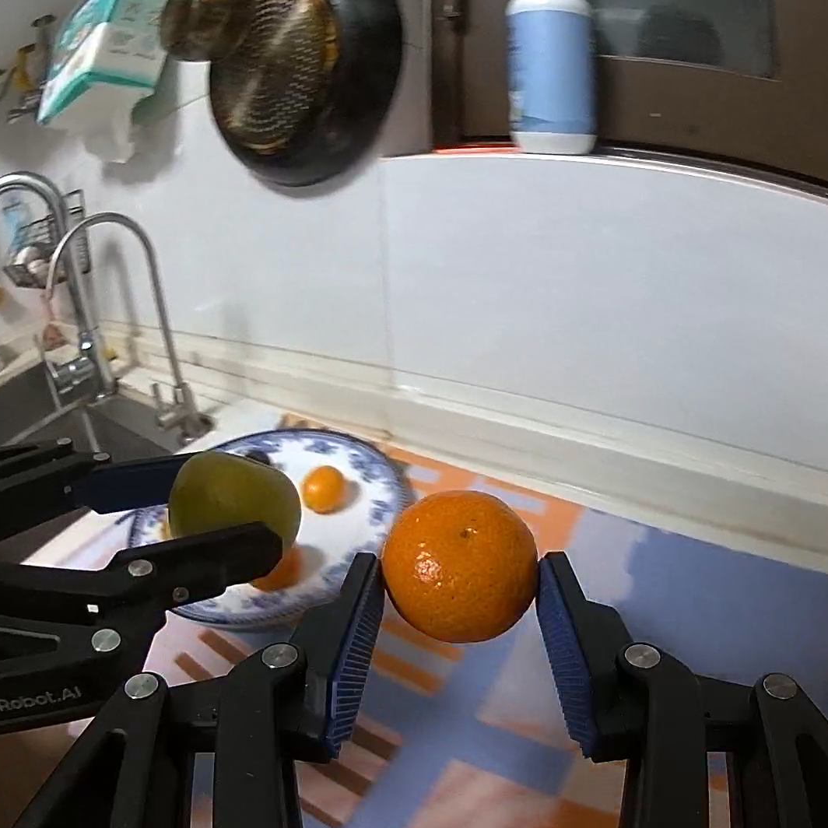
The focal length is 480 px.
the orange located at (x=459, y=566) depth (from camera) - 10.9 centimeters
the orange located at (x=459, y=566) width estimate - 3.9 centimeters
